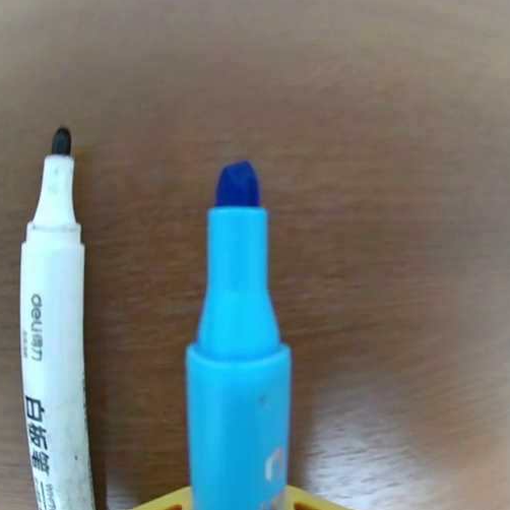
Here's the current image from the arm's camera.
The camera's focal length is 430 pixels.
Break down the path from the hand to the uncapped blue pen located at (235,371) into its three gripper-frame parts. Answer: left by 0.3cm, up by 5.1cm, back by 1.6cm
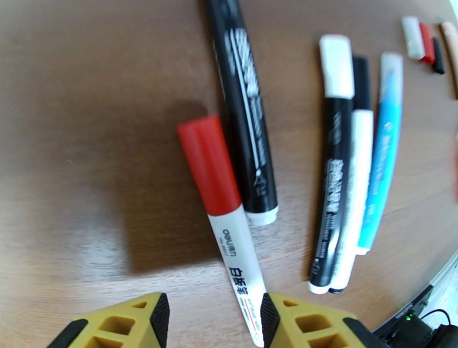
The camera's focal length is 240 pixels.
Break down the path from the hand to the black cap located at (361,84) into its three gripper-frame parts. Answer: right by 7.4cm, up by 8.3cm, forward by 5.5cm
